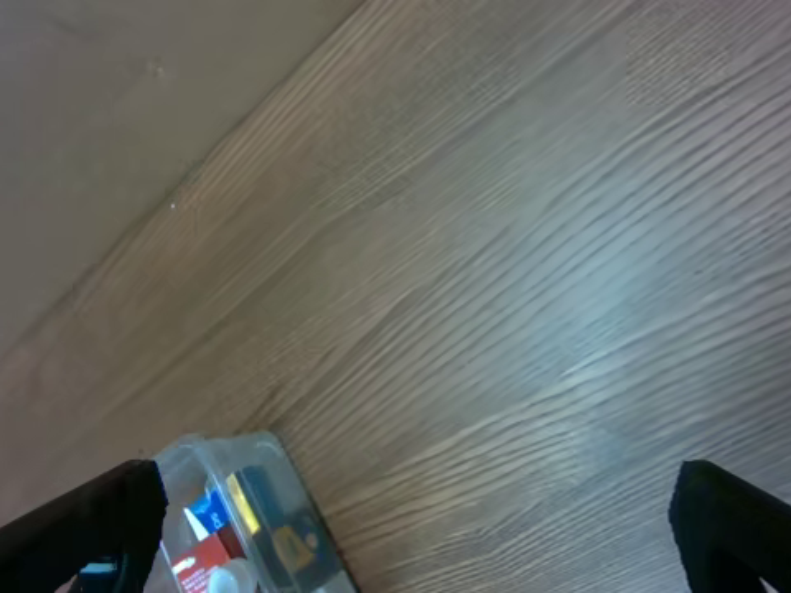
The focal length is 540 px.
How far off are the gripper fingertips from the container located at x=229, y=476 (inches)?
=> 16.1 inches
